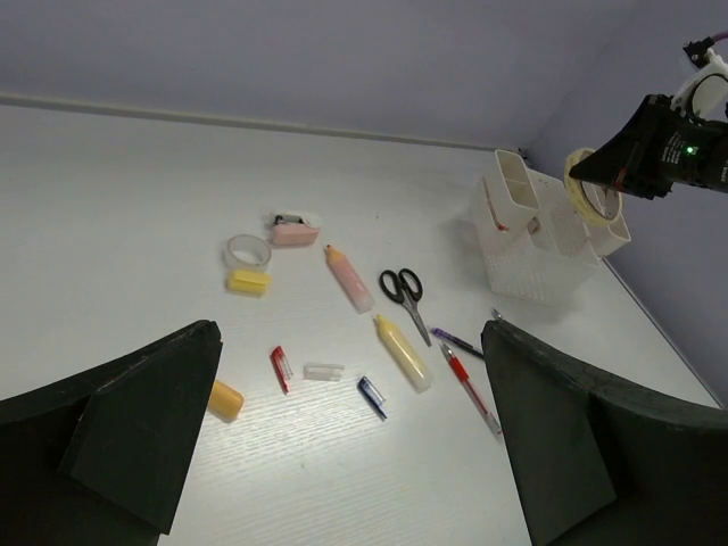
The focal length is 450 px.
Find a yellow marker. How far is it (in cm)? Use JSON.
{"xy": [413, 366], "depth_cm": 50.4}
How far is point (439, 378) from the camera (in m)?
0.520
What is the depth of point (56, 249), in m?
0.437
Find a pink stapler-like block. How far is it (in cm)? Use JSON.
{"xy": [294, 228], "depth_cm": 54.7}
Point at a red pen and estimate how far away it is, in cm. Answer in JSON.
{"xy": [456, 366], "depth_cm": 53.3}
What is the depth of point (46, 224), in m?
0.450
